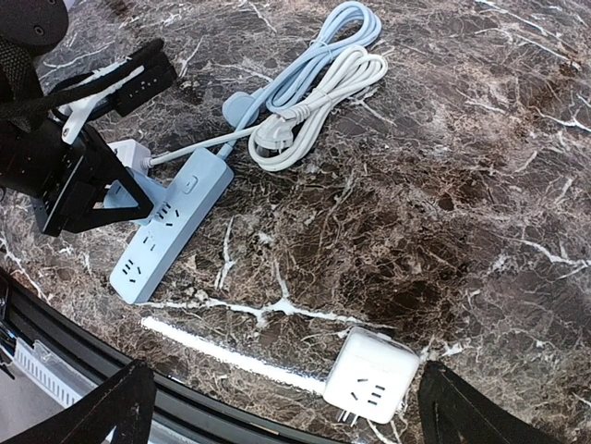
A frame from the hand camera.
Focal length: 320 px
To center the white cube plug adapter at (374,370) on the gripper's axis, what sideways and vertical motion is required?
The sideways and vertical offset from the gripper's axis to the white cube plug adapter at (374,370) is 0.061 metres right and 0.094 metres down.
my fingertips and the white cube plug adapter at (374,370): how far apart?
Right now, the white cube plug adapter at (374,370) is 0.135 metres from the gripper tips.
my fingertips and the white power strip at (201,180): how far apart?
Right now, the white power strip at (201,180) is 0.236 metres from the gripper tips.
